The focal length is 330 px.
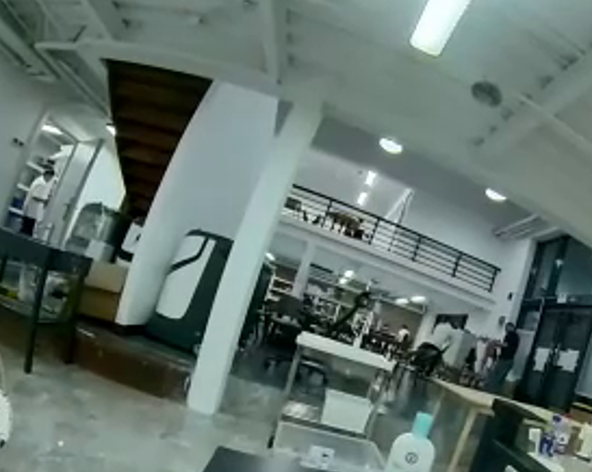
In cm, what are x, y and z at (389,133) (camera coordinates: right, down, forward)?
(72.1, -87.7, 270.9)

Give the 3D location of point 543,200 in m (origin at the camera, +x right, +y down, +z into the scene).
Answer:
(2.189, -0.465, 2.509)

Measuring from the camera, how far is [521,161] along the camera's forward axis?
2.467 m

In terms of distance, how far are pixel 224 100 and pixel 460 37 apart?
78.39 inches

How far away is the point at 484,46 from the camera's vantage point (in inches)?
69.69

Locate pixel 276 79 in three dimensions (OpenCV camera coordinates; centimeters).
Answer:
(-19.9, -125.8, 274.9)

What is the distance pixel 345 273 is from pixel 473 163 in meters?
3.283

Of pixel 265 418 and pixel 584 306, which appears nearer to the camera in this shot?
pixel 265 418

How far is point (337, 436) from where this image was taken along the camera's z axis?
181.9 cm

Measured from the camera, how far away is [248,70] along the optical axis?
2.797 meters

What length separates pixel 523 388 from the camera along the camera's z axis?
4397 millimetres

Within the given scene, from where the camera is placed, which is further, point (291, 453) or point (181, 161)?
point (181, 161)

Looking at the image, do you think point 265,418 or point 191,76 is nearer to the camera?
point 265,418

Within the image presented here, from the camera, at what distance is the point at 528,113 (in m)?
1.885

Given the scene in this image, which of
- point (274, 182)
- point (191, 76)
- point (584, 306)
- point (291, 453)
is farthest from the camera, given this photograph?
point (584, 306)

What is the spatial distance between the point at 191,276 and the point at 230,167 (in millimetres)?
1032

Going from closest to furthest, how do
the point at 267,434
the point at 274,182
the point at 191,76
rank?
the point at 267,434, the point at 274,182, the point at 191,76

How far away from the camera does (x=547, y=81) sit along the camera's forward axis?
1.681 m

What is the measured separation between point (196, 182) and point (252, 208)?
2.579ft

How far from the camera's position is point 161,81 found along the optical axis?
3.401 metres

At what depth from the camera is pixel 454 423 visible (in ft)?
6.587

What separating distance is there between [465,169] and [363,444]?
240.5 cm

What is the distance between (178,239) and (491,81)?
106.02 inches
